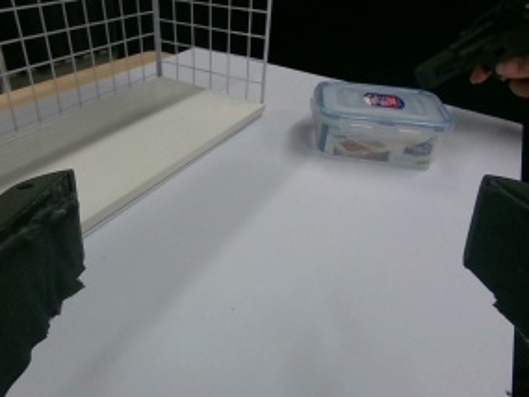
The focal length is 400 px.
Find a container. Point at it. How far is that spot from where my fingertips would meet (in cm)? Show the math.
Where the fingertips would meet: pixel (270, 201), depth ≈ 11.4 cm
Container: pixel (381, 123), depth ≈ 36.6 cm
Forward = object depth − fingertip depth = 36.6 − 11.4 = 25.2 cm
Right of the fingertips ≈ 12.3 cm
Down from the fingertips ≈ -5.4 cm
Straight-line distance = √(forward² + right² + down²) = √(25.2² + 12.3² + (-5.4)²) = 28.6 cm
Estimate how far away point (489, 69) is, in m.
0.42
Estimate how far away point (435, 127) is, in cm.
36.0
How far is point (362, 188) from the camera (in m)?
0.35
